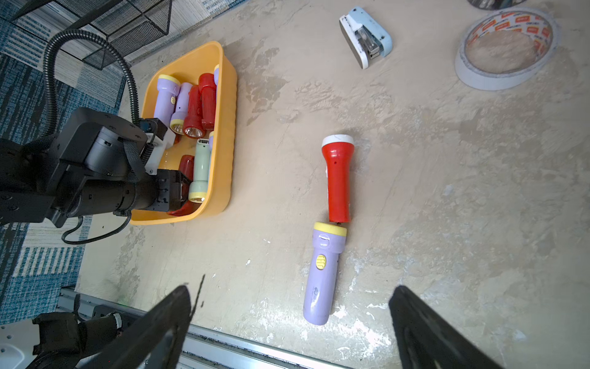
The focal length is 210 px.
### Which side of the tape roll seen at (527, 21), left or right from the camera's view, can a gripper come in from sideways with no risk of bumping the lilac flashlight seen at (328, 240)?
right

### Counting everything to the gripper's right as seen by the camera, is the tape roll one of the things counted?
yes

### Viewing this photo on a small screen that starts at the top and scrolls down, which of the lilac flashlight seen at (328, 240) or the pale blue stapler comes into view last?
the lilac flashlight

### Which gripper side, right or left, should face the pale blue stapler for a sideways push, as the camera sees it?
right

